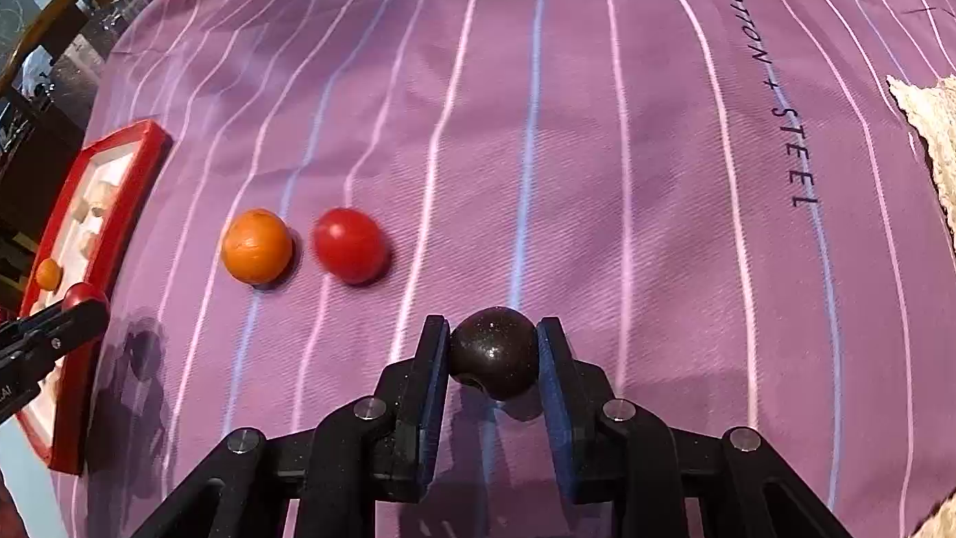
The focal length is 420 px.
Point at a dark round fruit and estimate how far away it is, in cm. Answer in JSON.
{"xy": [492, 347], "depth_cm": 10.8}
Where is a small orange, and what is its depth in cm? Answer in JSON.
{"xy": [256, 248], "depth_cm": 16.9}
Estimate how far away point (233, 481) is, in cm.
5.3
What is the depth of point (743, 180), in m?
0.150
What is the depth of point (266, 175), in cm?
22.3
